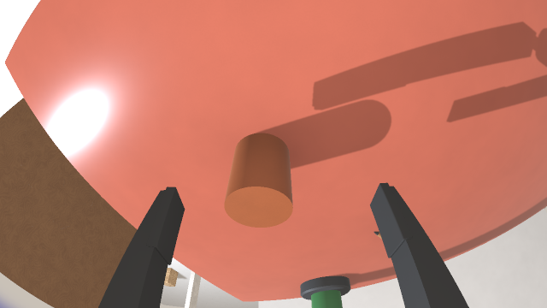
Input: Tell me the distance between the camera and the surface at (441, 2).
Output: Around 9.3cm.
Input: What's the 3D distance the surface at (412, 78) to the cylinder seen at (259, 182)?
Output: About 11.8cm.
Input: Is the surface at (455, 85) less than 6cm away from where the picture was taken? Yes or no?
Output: no
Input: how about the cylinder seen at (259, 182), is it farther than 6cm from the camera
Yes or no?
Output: yes
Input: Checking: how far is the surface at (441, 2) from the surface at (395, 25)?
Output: About 3.9cm, straight-line.
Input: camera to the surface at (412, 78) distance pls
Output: 12.8cm, roughly.
